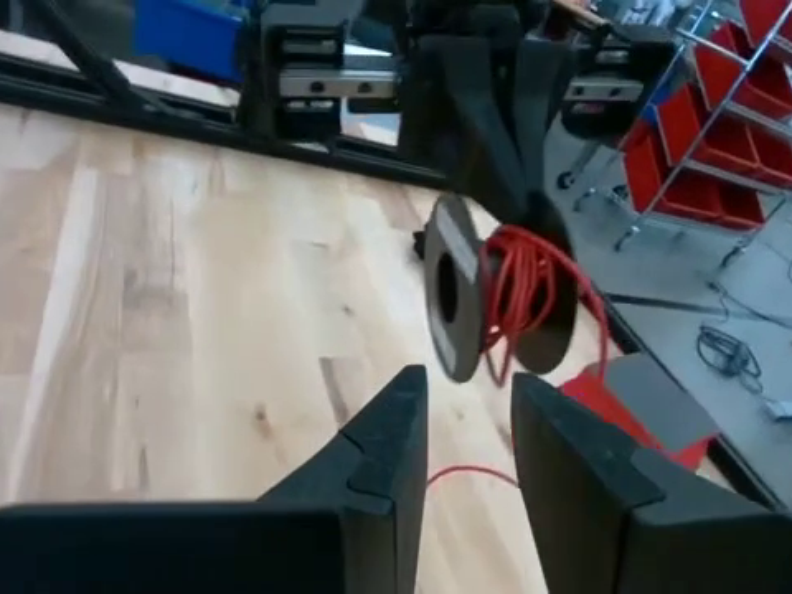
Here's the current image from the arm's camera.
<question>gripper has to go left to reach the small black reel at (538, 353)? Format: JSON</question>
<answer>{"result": false}</answer>
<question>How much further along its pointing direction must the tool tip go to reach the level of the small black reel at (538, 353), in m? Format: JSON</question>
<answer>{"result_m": 0.074}</answer>
